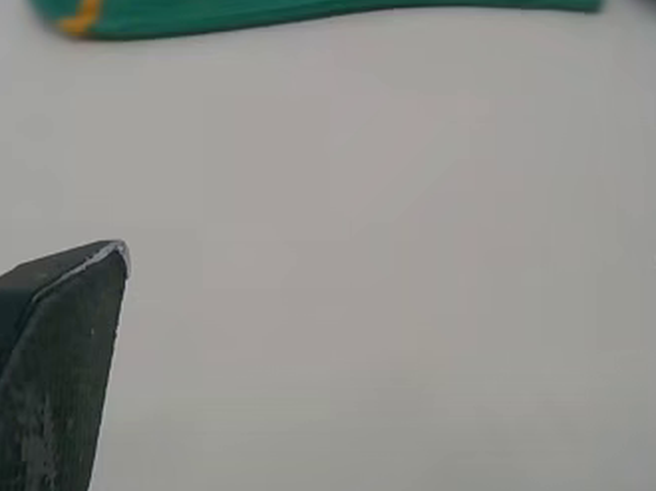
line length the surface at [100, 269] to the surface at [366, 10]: 19.8 centimetres
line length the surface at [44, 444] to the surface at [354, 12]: 21.9 centimetres
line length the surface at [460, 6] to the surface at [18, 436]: 23.4 centimetres
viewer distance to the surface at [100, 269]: 9.1 centimetres
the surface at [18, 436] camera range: 6.9 centimetres
